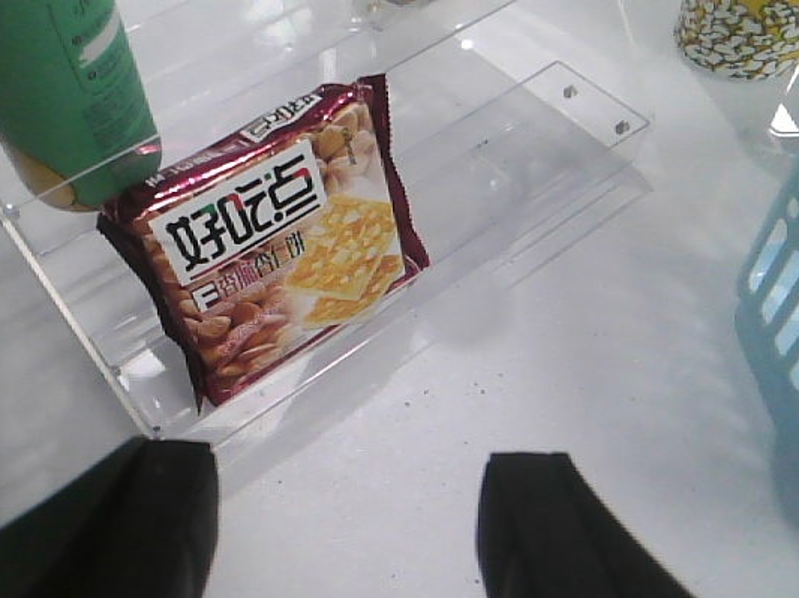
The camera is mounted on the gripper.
- An arm moving in from the image's right side grabs the first object it reaches horizontally. Which is it, the popcorn cup or the green bottle at (48,68)?
A: the popcorn cup B: the green bottle
- A: the popcorn cup
- If the popcorn cup were shoved to the left across the picture, would it head toward the edge or the middle?
A: the edge B: the middle
- B: the middle
- If a tracker's offset is estimated x minus true x (rightward positive), and it put the estimate on the maroon-edged cracker packet at (269,240) when the truth was the green bottle at (48,68), is the offset positive or negative?
A: negative B: positive
- B: positive
- If this photo were flipped upside down, would the maroon-edged cracker packet at (269,240) appear above the popcorn cup?
A: yes B: no
- A: yes
